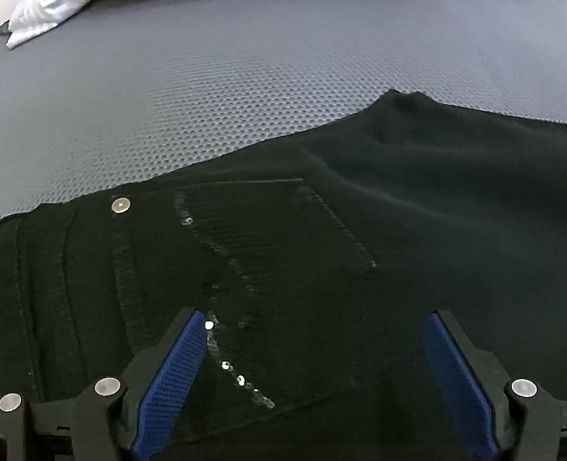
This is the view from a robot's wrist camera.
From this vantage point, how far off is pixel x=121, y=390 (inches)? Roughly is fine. 3 inches
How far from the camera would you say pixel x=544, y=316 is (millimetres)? 156 millimetres
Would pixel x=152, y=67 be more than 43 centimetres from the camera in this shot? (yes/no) No
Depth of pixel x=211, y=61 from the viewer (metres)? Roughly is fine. 0.30 metres
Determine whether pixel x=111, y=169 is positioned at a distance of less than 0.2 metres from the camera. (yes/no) No
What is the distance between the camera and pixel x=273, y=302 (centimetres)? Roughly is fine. 17 centimetres
